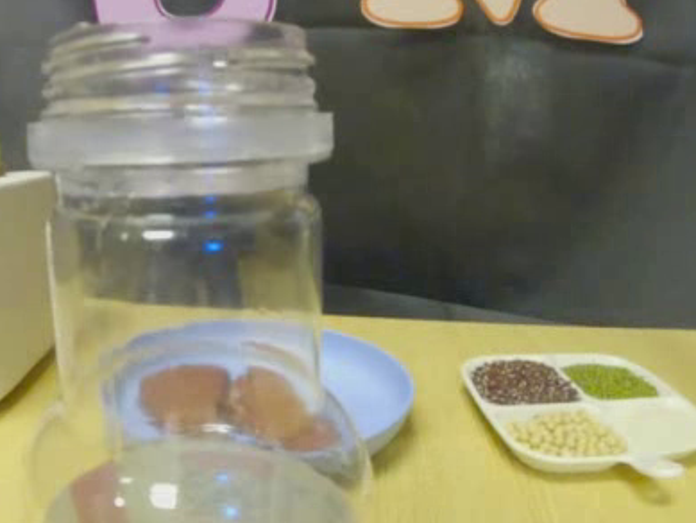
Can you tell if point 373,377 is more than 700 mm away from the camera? Nope
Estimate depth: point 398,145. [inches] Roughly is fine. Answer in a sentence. Looking through the camera, point 398,145 is about 26 in away.
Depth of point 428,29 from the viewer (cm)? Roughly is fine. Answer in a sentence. Point 428,29 lies at roughly 62 cm from the camera.
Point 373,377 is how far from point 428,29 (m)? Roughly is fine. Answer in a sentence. The real-world distance between point 428,29 and point 373,377 is approximately 0.47 m.
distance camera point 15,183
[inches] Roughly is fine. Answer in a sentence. The z-distance from the camera to point 15,183 is 13 in.
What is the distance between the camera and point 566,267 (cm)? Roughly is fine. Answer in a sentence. Measured from the camera, point 566,267 is 65 cm away.
